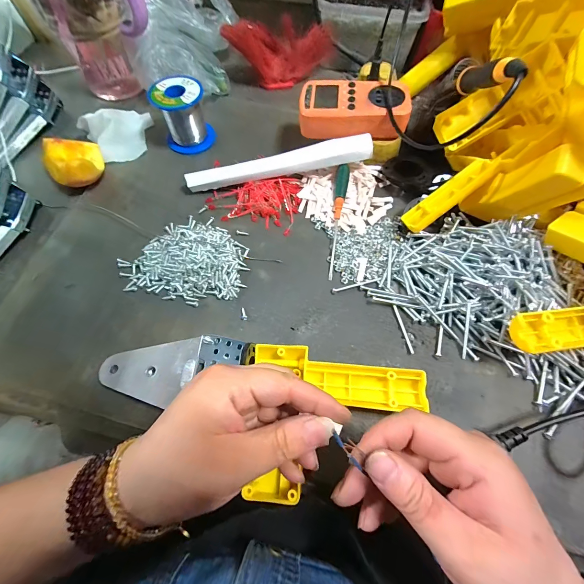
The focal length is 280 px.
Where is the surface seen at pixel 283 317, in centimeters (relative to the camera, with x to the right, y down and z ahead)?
(-0.9, 2.6, 29.0)

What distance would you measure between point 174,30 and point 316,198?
1.082ft

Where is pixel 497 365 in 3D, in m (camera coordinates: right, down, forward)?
(0.201, 0.071, 0.275)

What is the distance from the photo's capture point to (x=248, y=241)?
32.9 centimetres

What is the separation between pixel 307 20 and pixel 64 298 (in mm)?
493

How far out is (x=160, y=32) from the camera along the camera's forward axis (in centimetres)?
38.7

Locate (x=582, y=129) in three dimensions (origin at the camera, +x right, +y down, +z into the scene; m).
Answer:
(0.243, -0.135, 0.235)

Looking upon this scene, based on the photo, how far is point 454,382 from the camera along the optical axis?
26.3cm

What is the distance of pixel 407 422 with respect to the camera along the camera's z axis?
0.156 meters

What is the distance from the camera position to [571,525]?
225 mm

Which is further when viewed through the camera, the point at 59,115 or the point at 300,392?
the point at 59,115

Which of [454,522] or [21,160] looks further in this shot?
[21,160]

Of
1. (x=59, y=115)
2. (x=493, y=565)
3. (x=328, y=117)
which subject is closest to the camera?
(x=493, y=565)

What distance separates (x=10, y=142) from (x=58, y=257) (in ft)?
0.612

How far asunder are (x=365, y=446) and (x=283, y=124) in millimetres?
441

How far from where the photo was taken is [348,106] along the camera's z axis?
12.81 inches

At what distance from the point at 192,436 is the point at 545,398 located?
0.311 m

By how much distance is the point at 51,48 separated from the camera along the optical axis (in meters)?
0.532

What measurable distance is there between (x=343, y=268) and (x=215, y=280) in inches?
5.52

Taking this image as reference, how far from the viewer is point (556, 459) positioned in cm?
24.5

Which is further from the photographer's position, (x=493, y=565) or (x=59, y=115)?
(x=59, y=115)

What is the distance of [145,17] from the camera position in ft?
1.156

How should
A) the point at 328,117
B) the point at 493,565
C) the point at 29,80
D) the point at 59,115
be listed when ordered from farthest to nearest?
the point at 59,115
the point at 29,80
the point at 328,117
the point at 493,565
